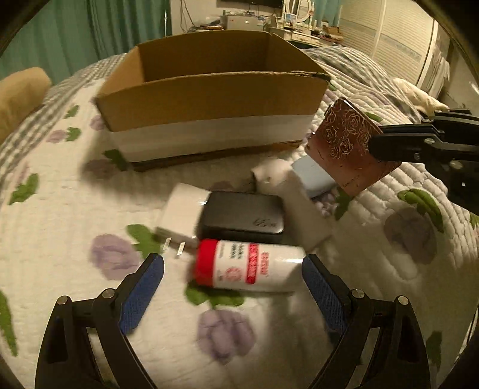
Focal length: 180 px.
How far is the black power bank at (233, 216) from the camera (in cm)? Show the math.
Physical size ≈ 6.8 cm
Opposite edges: (200, 215), (284, 218)
Apparent size = sqrt((284 - 200)^2 + (218 - 215)^2) = 84 px
Distance = focal length * physical size / apparent size = 180 * 6.8 / 84 = 14.6 cm
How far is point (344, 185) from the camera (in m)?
0.132
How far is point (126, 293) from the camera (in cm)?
6.6
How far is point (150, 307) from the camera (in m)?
0.101
